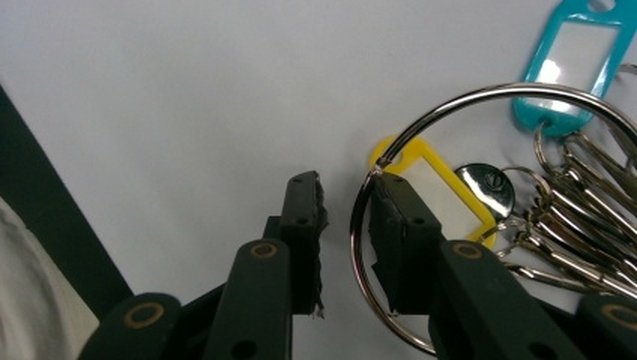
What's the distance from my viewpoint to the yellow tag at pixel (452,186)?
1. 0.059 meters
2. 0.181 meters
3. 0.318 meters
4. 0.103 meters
4.
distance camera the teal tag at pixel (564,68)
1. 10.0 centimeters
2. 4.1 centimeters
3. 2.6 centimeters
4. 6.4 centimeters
1.
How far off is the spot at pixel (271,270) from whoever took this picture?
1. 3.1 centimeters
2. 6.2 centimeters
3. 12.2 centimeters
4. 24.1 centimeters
2.
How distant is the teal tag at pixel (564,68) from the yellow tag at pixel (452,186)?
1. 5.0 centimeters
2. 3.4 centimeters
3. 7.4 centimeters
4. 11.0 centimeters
1.
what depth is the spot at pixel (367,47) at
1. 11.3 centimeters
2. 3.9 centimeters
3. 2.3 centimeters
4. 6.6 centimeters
1.
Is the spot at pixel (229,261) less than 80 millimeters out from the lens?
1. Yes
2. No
2.
